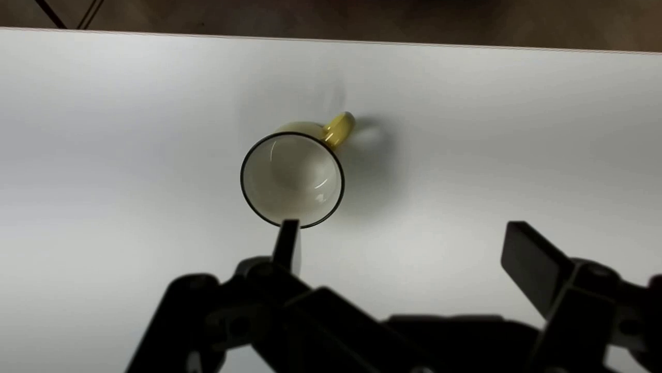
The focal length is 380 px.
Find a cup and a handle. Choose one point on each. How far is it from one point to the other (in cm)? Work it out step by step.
Cup: at (292, 176), depth ~ 44.9 cm
Handle: at (339, 128), depth ~ 36.0 cm
Offset in the image plane ~ 6.8 cm
Depth offset = 44.9 - 36.0 = 8.9 cm
Total distance = sqrt(offset in the image plane**2 + depth offset**2) = sqrt(6.8**2 + 8.9**2) = 11.2 cm
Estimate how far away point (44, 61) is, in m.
0.418
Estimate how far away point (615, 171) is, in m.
0.439
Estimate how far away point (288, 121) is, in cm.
43.0
